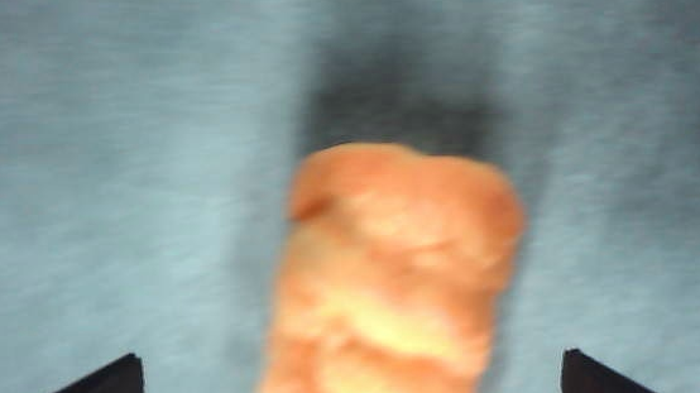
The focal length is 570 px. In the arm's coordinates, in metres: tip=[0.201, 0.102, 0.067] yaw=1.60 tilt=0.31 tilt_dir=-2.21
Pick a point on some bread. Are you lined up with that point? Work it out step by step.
Bread: at (379, 350)
Spot straight below the gripper: (361, 360)
Offset right in the picture ≈ 0.003 m
Offset up in the picture ≈ 0.002 m
Picture right, in the arm's axes = (cos(yaw), sin(yaw)) = (cos(1.60), sin(1.60)) = (-0.029, 1.000)
Picture up, in the arm's axes = (-sin(yaw), cos(yaw)) = (-1.000, -0.029)
Move = offset right × picture right + offset up × picture up = 0.003 × (-0.029, 1.000) + 0.002 × (-1.000, -0.029) = (-0.002, 0.003) m
Goal = tip + move = (0.201, 0.102) + (-0.002, 0.003) = (0.199, 0.105) m
Length of the move = √((-0.002)² + 0.003²) = 0.004 m
Lined up (within 0.02 m)? 0.004 < 0.02, so yes
